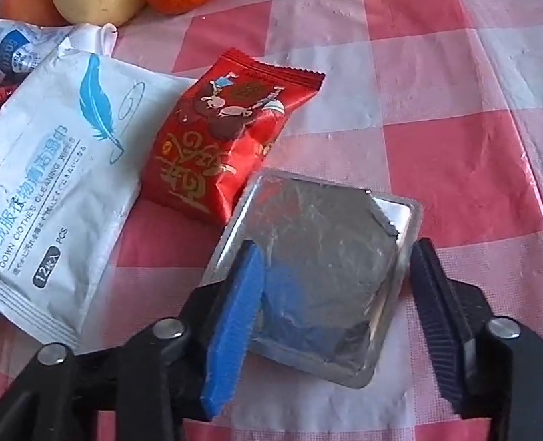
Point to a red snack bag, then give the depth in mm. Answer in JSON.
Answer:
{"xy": [223, 139], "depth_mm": 148}

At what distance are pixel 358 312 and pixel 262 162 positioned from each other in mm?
79

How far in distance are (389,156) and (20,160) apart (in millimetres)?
162

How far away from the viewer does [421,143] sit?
0.491 ft

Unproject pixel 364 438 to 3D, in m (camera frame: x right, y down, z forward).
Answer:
(0.025, 0.067, 0.108)

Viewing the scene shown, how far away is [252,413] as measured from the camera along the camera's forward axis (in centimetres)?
12.1

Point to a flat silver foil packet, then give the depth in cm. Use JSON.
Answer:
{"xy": [322, 238], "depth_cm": 12.4}

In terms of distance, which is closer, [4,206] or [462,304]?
[462,304]

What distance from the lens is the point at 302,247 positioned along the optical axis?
0.125 metres

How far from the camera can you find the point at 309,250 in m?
0.124

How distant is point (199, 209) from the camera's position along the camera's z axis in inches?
5.96

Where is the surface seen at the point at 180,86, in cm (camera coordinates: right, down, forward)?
(-4.7, -6.5, 19.3)

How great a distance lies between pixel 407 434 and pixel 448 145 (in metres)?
0.107

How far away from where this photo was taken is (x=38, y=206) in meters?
0.160

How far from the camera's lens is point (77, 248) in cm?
16.0

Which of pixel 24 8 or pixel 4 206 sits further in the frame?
pixel 24 8

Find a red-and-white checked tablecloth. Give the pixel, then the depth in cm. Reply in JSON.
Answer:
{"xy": [510, 139], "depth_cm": 13.8}

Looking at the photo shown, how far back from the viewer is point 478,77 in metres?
0.156

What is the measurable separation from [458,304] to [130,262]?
4.95 inches

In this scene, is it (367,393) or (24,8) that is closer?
(367,393)

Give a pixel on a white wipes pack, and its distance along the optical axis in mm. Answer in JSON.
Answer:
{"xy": [42, 179], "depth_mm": 164}
